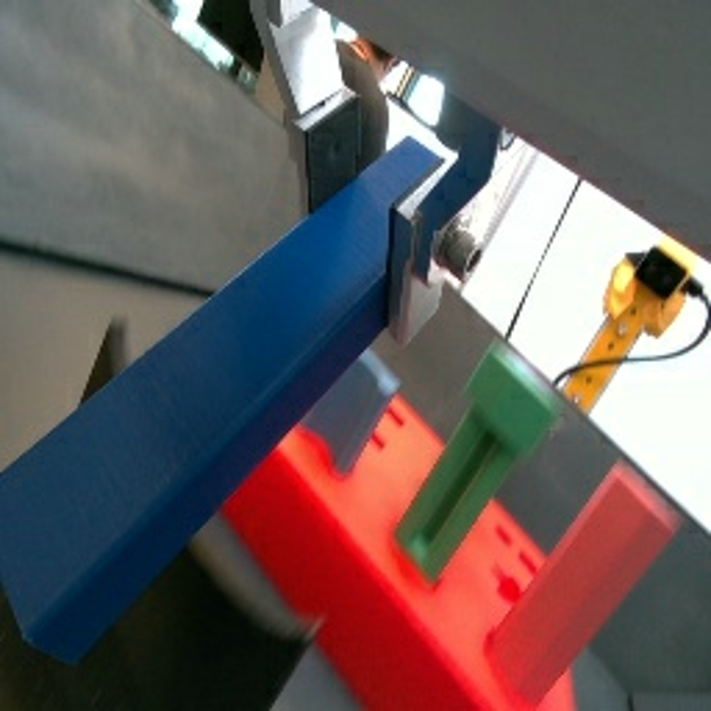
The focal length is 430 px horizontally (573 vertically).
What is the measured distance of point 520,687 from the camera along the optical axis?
0.725ft

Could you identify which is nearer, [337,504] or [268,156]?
[337,504]

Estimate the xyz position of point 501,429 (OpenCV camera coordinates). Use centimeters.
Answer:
(7.8, 2.8, 22.0)

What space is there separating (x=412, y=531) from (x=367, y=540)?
0.095 ft

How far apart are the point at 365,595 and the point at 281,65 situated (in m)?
0.19

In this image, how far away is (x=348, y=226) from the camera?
0.13m

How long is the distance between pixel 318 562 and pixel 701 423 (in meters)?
2.29

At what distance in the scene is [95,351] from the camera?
0.28 metres

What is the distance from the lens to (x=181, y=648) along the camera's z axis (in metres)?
0.15

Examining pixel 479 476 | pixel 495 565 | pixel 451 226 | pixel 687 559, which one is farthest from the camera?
pixel 687 559

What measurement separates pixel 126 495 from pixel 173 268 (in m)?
0.35

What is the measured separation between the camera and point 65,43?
1.120 feet

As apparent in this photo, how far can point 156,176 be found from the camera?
406 millimetres

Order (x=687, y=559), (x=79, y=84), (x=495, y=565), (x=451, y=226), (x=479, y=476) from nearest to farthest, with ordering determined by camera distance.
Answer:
1. (x=451, y=226)
2. (x=479, y=476)
3. (x=495, y=565)
4. (x=79, y=84)
5. (x=687, y=559)

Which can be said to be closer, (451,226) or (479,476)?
(451,226)

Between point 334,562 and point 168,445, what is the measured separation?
15.1 centimetres

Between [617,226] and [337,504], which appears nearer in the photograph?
[337,504]

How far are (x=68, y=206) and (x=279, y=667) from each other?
1.033ft

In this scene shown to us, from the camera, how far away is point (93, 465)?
0.10 m

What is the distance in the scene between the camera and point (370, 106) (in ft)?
5.06

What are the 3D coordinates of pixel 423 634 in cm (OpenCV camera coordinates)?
(3.7, 10.4, 21.3)

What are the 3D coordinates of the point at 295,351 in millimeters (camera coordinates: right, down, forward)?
(-13, -1, 111)

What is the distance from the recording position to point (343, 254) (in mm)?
127
